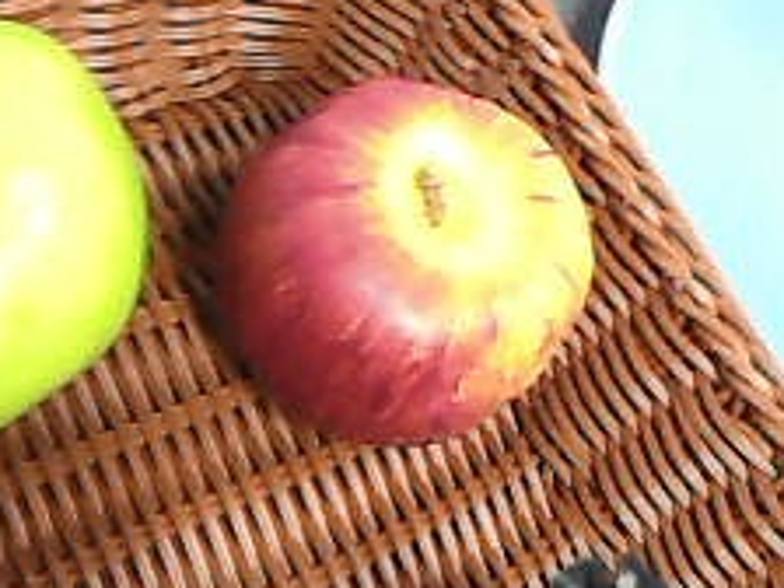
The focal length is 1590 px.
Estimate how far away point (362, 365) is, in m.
0.301
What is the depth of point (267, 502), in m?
0.338
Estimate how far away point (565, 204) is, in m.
0.320
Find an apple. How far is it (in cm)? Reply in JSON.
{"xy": [407, 257], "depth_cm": 30.1}
